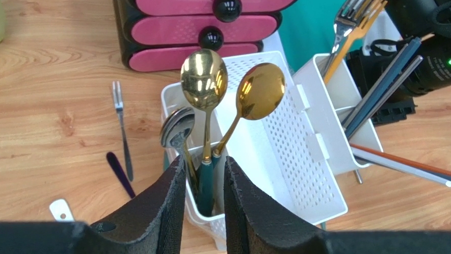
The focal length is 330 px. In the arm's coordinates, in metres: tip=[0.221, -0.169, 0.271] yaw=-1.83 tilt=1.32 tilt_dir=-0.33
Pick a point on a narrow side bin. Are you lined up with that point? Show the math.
Narrow side bin: pixel (344, 91)
Spot straight below the gripper: (146, 233)
Error right in the picture ≈ 0.198 m
Error up in the picture ≈ 0.147 m
Picture right, in the arm's axes = (cos(yaw), sin(yaw)) = (cos(-1.83), sin(-1.83)) = (-0.256, -0.967)
Picture up, in the arm's axes = (-sin(yaw), cos(yaw)) = (0.967, -0.256)
Move = error right × picture right + error up × picture up = 0.198 × (-0.256, -0.967) + 0.147 × (0.967, -0.256) = (0.091, -0.229) m
New position = tip + move = (0.221, -0.169) + (0.091, -0.229) = (0.312, -0.398) m
Distance to move = √(0.091² + (-0.229)²) = 0.246 m
Lined up (within 0.02 m)? 0.246 ≥ 0.02, so no
